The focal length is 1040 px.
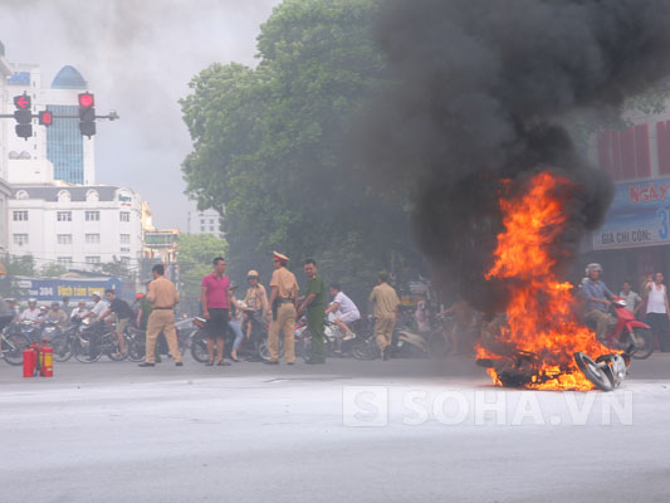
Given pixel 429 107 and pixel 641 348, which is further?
pixel 641 348

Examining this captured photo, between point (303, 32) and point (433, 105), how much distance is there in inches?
694

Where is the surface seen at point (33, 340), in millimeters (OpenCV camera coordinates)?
(-7541, 2215, 25951)

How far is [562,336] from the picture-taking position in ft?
38.7

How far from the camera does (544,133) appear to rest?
44.1ft

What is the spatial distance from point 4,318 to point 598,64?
15042mm

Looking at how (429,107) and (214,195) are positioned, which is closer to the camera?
(429,107)

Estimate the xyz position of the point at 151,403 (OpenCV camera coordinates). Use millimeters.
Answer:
(-1939, 1600, 10964)

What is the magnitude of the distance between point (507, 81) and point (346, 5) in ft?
60.7

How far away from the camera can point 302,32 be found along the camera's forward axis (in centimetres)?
3183

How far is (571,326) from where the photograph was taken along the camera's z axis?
11.9 meters

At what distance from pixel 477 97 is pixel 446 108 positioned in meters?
0.63

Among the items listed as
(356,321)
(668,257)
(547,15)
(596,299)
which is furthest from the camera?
(668,257)

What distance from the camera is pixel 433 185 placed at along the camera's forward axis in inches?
580

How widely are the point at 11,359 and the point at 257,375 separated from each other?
30.9 ft

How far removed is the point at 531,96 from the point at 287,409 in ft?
18.2

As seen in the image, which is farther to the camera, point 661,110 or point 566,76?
point 661,110

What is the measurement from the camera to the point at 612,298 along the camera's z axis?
17.7m

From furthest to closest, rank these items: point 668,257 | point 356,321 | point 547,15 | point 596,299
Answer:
1. point 668,257
2. point 356,321
3. point 596,299
4. point 547,15

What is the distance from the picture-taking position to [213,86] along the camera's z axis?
5457 cm

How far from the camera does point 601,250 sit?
99.6ft

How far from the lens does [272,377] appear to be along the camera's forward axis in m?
14.9

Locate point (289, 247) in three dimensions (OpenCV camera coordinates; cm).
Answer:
(-135, -13, 3088)
